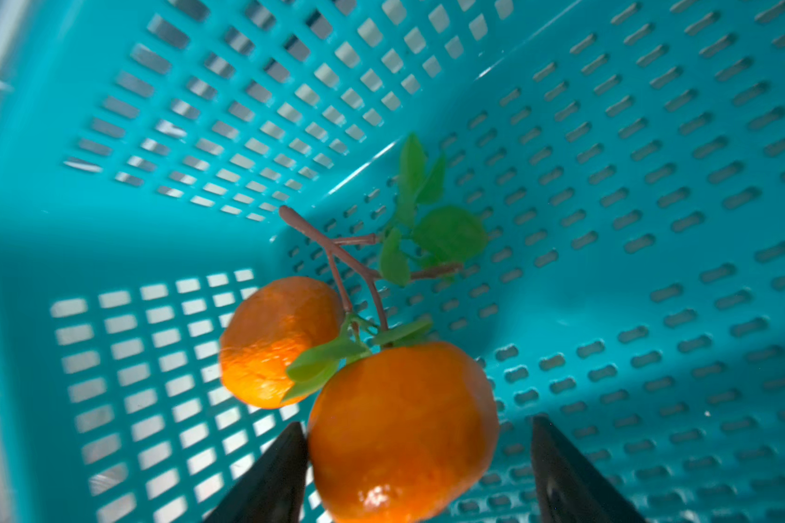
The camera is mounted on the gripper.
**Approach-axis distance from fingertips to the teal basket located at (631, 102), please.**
0.066 meters

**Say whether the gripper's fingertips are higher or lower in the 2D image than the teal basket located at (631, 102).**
lower

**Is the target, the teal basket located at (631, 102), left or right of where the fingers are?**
right

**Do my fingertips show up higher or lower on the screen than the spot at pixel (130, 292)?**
lower

